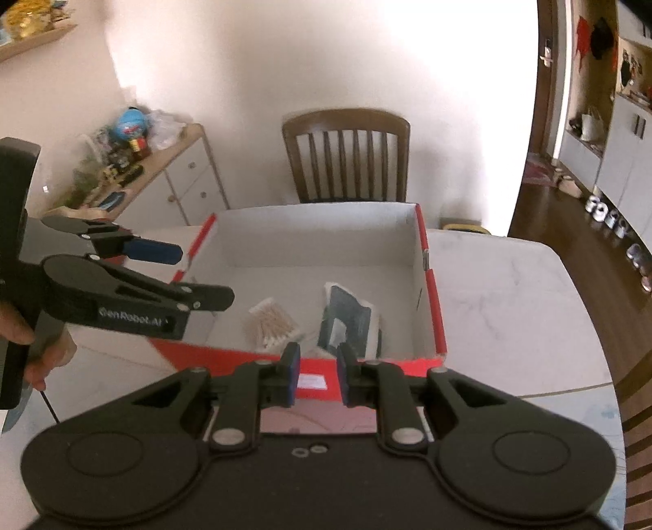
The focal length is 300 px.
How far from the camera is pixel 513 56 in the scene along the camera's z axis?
25.56 inches

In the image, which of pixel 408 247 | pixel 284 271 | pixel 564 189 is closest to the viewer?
pixel 408 247

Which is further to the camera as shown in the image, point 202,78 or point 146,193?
point 202,78

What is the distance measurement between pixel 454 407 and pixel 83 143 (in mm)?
1153

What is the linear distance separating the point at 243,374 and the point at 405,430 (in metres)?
0.050

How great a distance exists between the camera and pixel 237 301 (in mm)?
412

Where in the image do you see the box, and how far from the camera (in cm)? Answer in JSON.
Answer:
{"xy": [432, 302], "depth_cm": 24.6}

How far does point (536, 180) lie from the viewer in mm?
1873

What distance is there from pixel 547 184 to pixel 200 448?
2.708 meters

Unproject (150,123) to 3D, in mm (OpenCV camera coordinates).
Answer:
(-657, -599, 927)

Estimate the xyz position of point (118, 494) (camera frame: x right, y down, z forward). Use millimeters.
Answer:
(-34, 36, 32)

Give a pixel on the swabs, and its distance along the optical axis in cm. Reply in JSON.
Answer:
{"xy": [274, 324], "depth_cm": 35.6}

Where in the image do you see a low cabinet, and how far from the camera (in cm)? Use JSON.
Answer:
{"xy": [179, 179], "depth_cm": 92.1}

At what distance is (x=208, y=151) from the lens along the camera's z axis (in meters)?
1.089

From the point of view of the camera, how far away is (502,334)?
319 millimetres

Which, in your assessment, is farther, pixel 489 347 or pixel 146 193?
pixel 146 193

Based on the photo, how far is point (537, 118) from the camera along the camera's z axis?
1931 millimetres

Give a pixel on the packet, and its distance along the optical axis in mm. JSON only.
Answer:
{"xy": [351, 322], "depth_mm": 313}

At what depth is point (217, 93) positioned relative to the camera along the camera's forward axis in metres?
0.922

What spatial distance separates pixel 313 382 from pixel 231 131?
1067 millimetres

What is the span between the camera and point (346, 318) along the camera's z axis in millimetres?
310
